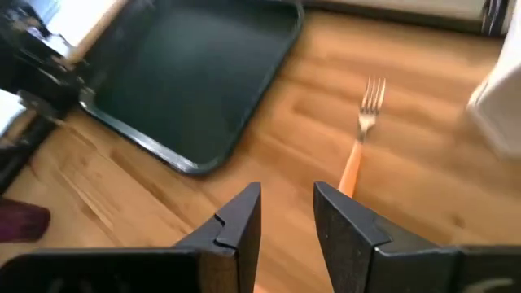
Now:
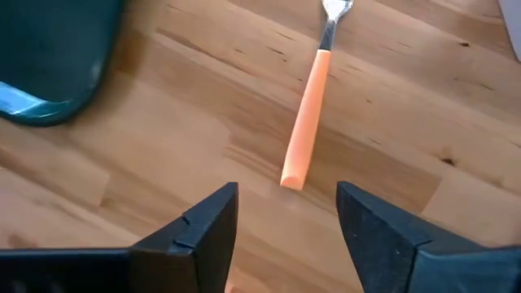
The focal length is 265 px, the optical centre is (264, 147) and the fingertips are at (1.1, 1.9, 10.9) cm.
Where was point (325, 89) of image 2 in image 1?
[360, 165]
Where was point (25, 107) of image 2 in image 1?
[184, 165]
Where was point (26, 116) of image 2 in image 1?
[183, 169]
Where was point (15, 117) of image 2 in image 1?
[177, 168]
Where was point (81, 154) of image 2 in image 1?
[205, 197]
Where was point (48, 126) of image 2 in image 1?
[193, 177]
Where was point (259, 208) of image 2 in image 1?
[306, 241]
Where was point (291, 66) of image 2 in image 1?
[340, 154]
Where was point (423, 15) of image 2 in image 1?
[427, 127]
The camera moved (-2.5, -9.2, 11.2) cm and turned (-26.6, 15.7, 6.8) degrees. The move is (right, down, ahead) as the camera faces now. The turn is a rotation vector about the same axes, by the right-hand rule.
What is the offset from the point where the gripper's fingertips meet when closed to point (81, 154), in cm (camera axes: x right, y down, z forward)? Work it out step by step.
Match in image 1: (205, 197)
Lens distortion: small
With the camera's turn undone = (205, 197) rotated by (26.6, -15.7, -6.8) degrees = (118, 82)
Shift in y = 82 − 154 = -72 px
Pixels from centre = 82 − 147 = -65 px
Depth = (focal length × move down − pixels from centre × move ahead) ÷ shift = (265 × (-9.2) − (-65) × 11.2) ÷ (-72) = (-2438 − (-728)) ÷ (-72) = -1710 ÷ (-72) = 23.8 cm
Right of the camera ≈ -16.6 cm
Down from the camera ≈ 0.6 cm
Offset = (right, down, depth) − fingertips = (-16.6, 0.6, 23.8) − (1.1, 1.9, 10.9) = (-17.7, -1.3, 12.9) cm
Is that point where the fingertips would close? no
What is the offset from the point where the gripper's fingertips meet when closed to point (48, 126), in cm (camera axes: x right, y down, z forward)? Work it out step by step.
Match in image 1: (193, 177)
Lens distortion: small
With the camera's turn undone = (193, 177) rotated by (26.6, -15.7, -6.8) degrees = (96, 60)
Shift in y = 60 − 126 = -66 px
Pixels from centre = 60 − 147 = -87 px
Depth = (focal length × move down − pixels from centre × move ahead) ÷ shift = (265 × (-9.2) − (-87) × 11.2) ÷ (-66) = (-2438 − (-974.4)) ÷ (-66) = -1463.6 ÷ (-66) = 22.2 cm
Right of the camera ≈ -18.3 cm
Down from the camera ≈ -1.8 cm
Offset = (right, down, depth) − fingertips = (-18.3, -1.8, 22.2) − (1.1, 1.9, 10.9) = (-19.4, -3.7, 11.3) cm
Is that point where the fingertips would close? no
